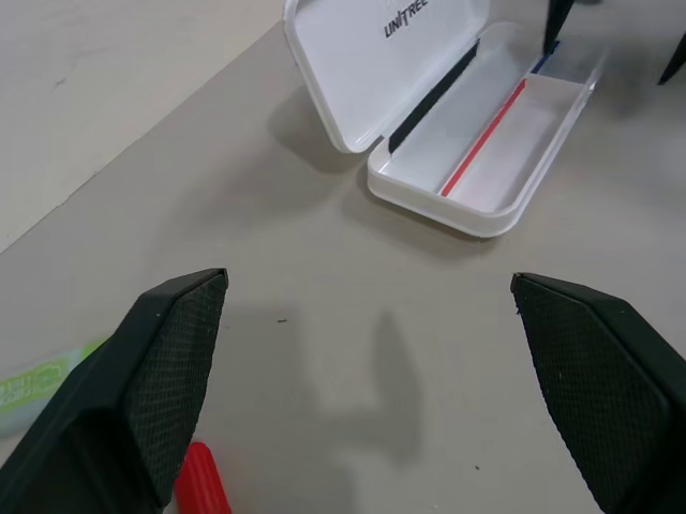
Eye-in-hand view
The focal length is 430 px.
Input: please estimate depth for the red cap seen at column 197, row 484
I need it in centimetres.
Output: 17.2
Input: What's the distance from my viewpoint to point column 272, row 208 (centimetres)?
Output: 27.8
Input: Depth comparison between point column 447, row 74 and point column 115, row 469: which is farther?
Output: point column 447, row 74
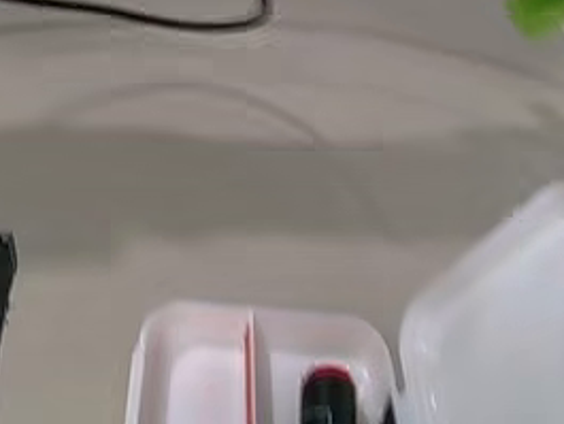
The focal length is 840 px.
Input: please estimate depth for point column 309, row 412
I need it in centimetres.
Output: 29.2
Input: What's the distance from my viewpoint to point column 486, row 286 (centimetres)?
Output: 28.2
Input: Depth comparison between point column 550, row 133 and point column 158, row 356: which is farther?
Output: point column 550, row 133
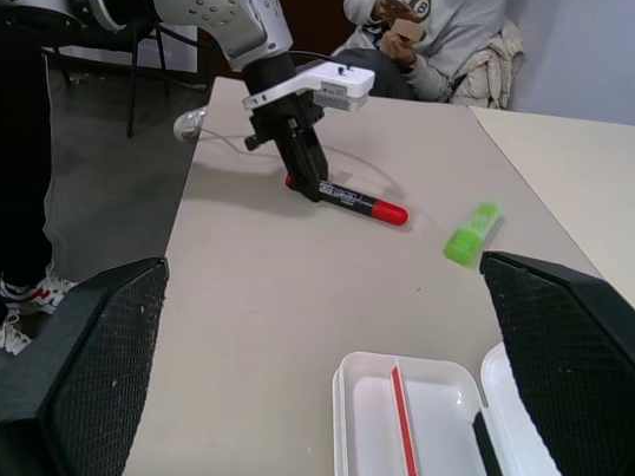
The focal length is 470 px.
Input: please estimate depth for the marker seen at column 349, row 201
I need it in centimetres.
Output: 46.3
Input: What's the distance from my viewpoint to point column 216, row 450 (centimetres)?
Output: 26.6
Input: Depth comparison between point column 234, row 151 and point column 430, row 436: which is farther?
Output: point column 234, row 151
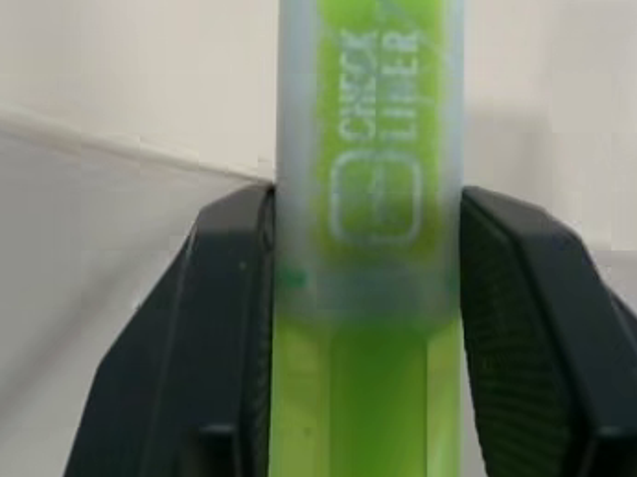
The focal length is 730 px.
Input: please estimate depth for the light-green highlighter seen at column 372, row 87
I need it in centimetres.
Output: 8.7
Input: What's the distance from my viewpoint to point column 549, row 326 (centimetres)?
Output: 6.6
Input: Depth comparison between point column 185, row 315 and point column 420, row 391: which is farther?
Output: point column 420, row 391
